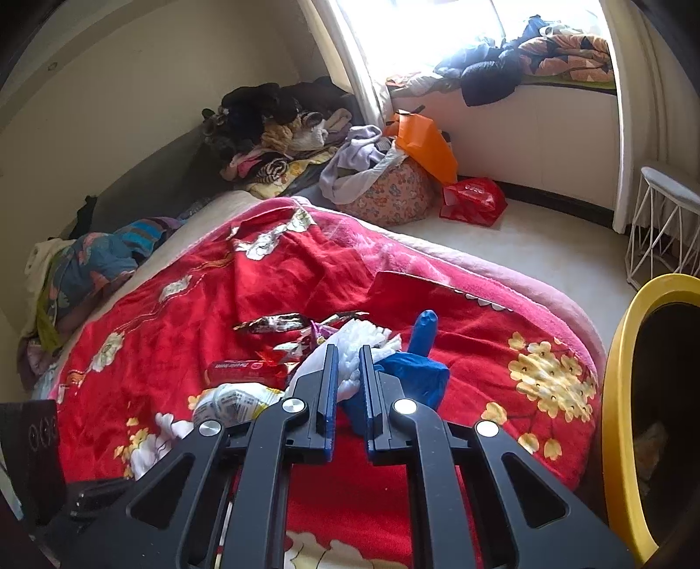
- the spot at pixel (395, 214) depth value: 136.4 cm
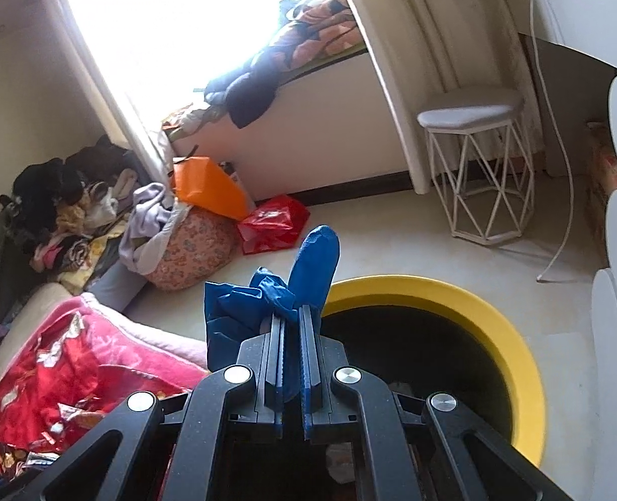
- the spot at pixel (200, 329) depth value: 123.1 cm
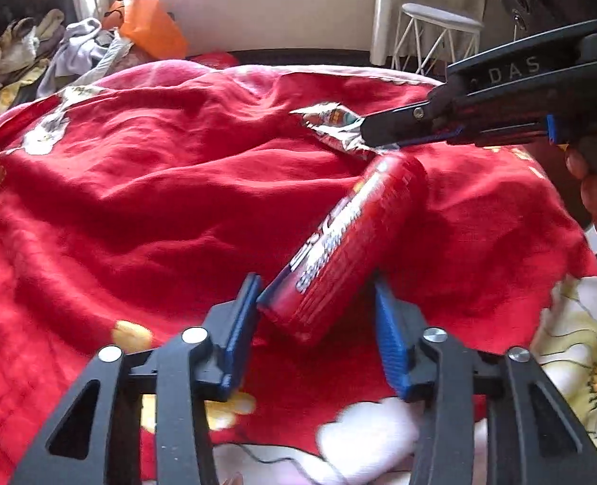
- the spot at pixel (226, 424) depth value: 9.1 cm
